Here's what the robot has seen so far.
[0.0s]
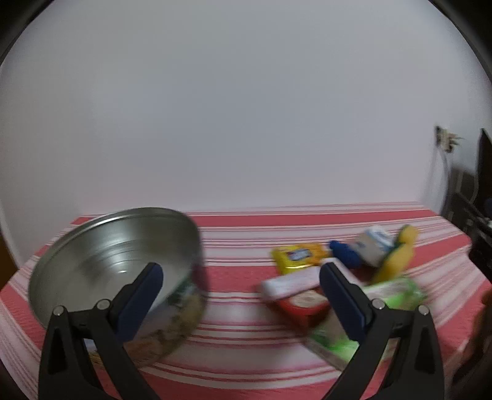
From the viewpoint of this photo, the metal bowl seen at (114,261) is twenty-seven centimetres away.
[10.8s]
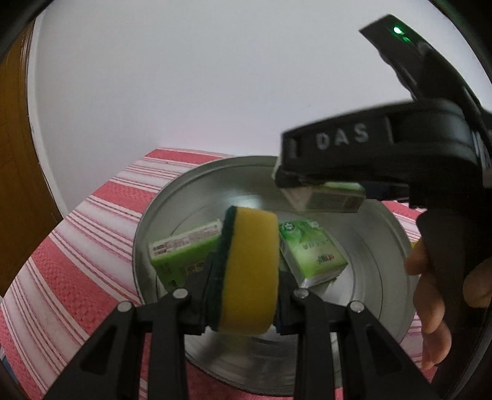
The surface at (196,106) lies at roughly thirty-nine centimetres from the camera.
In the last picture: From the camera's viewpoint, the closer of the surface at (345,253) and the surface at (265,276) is the surface at (265,276).
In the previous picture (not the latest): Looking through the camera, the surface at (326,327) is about fifteen centimetres away.
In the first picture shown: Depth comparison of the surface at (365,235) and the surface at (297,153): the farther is the surface at (297,153).
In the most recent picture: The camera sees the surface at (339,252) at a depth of eighteen centimetres.
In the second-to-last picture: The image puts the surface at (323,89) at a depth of thirty-seven centimetres.
